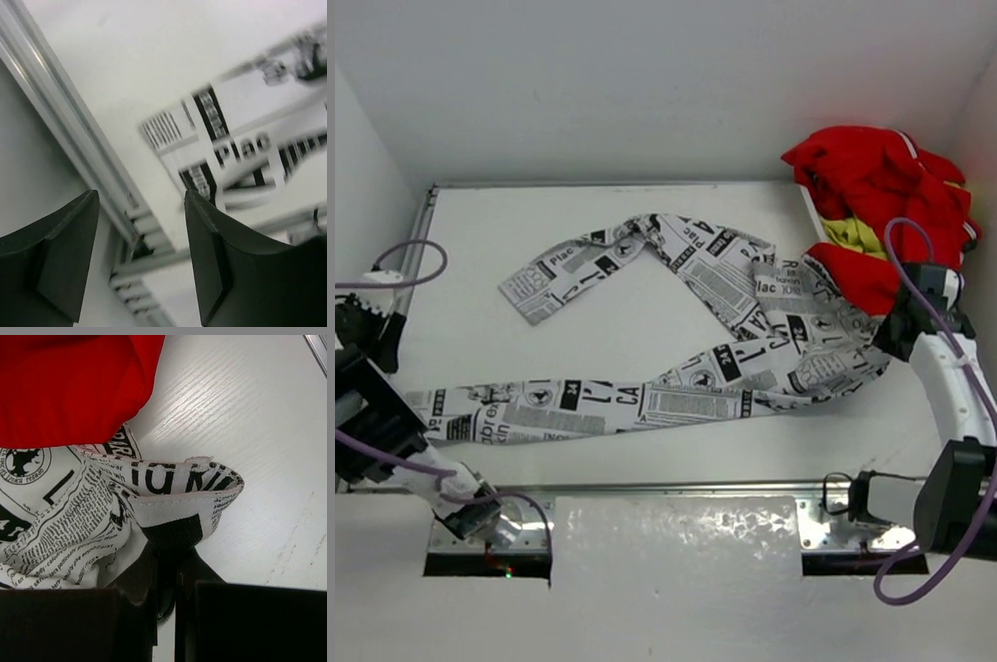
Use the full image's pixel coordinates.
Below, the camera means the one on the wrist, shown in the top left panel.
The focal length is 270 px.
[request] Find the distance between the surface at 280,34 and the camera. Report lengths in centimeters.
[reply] 22.1 cm
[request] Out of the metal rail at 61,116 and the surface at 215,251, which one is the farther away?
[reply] The metal rail at 61,116
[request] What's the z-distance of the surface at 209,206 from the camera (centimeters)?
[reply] 11.5 cm
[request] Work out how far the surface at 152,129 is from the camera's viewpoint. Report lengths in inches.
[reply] 10.3 in
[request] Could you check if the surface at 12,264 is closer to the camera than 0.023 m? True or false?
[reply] False
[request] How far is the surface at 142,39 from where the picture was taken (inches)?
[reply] 8.8 in
